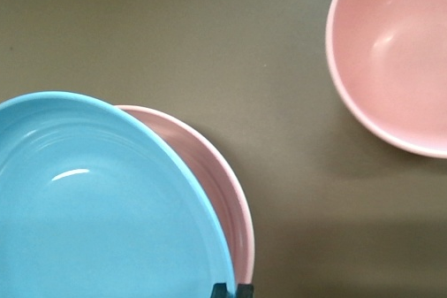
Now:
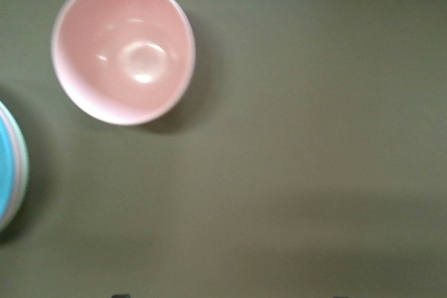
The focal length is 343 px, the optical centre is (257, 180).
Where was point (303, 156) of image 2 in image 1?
out of view
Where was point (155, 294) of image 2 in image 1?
out of view
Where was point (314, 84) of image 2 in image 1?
out of view
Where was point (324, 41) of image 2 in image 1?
out of view
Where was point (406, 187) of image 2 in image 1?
out of view
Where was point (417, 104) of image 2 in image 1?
out of view
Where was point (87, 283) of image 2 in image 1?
out of view
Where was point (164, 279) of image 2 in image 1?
out of view
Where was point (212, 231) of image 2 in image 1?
out of view
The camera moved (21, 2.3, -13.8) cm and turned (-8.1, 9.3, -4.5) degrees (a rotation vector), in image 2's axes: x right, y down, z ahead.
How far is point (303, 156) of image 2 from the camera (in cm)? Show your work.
Match in image 1: out of view, so can't triangulate
Depth by eye ≈ 37.9 cm
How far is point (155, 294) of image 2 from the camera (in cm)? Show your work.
Match in image 1: out of view, so can't triangulate
Depth by eye ≈ 40.5 cm
